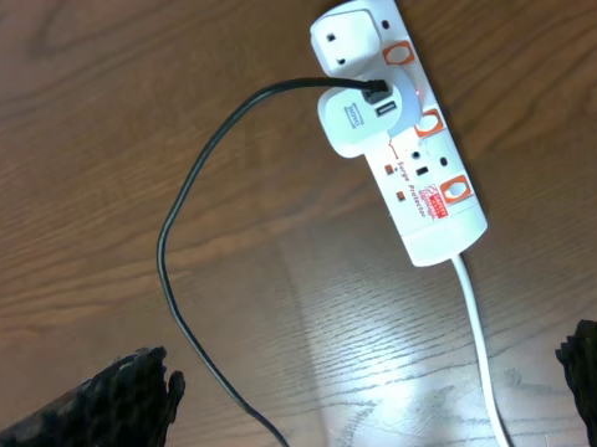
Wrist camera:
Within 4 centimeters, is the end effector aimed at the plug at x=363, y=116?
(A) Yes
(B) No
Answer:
A
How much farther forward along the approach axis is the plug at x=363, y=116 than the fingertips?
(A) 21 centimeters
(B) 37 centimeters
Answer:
A
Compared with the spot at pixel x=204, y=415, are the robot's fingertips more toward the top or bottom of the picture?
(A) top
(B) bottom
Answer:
A
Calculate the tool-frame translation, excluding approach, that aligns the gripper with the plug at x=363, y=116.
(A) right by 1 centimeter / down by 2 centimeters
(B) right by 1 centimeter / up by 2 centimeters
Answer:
B
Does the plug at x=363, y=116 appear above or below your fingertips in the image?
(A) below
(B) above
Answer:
B
